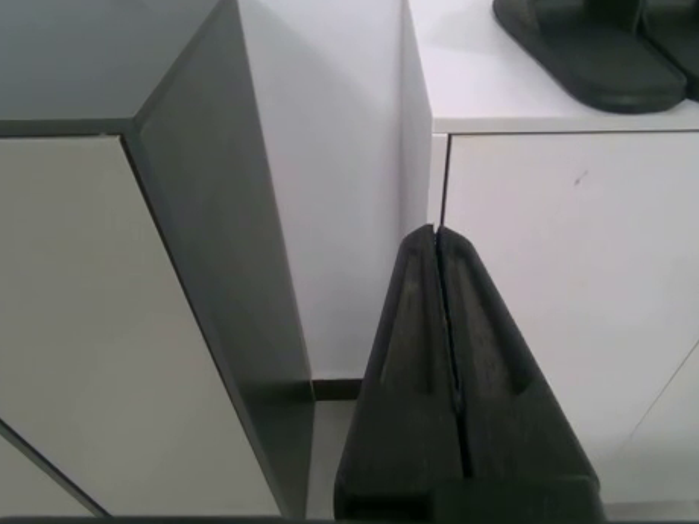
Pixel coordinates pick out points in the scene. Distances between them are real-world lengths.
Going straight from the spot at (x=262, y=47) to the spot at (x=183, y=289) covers 27.5 cm.
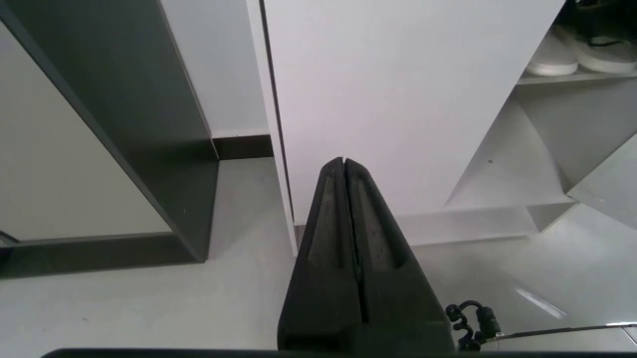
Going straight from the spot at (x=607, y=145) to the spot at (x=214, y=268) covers 66.6 cm.
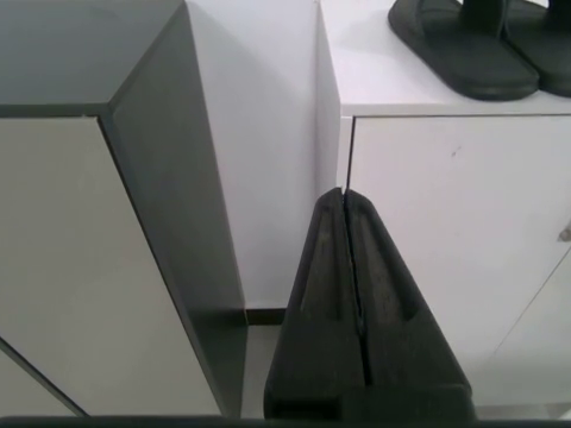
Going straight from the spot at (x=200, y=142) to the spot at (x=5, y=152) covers 25.7 cm.
